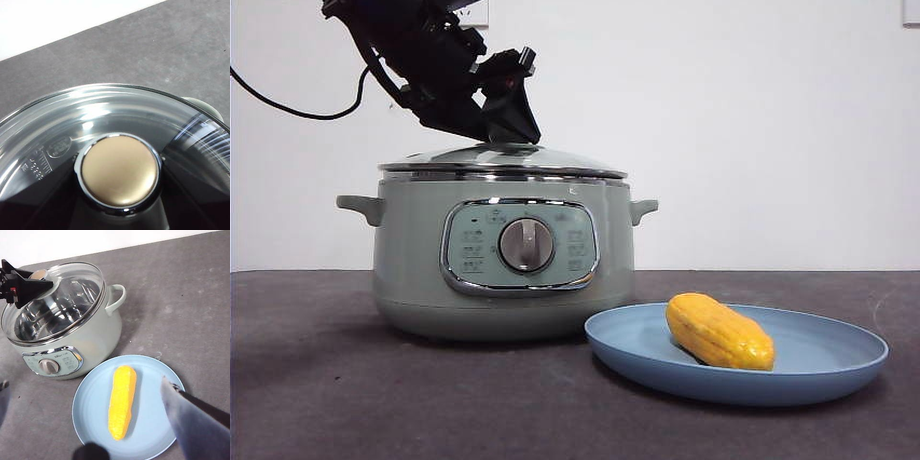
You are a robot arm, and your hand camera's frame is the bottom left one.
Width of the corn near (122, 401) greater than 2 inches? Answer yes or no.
no
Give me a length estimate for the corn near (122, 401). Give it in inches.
5.1 inches
